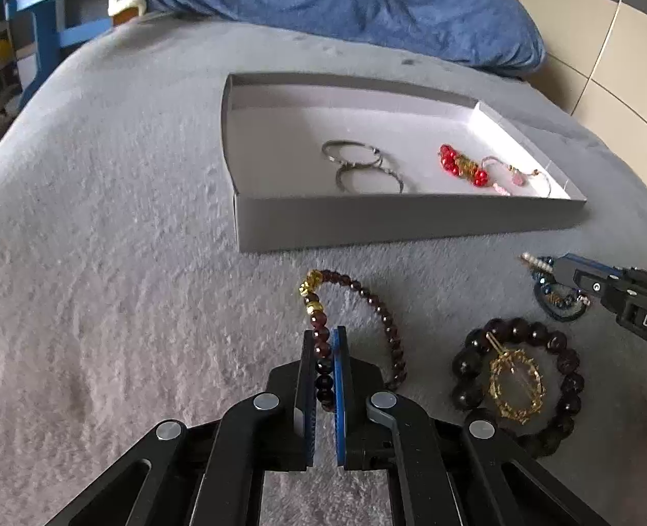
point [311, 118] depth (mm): 264
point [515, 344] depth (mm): 142
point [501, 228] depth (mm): 197
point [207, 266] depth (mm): 147
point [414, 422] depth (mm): 68
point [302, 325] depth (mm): 136
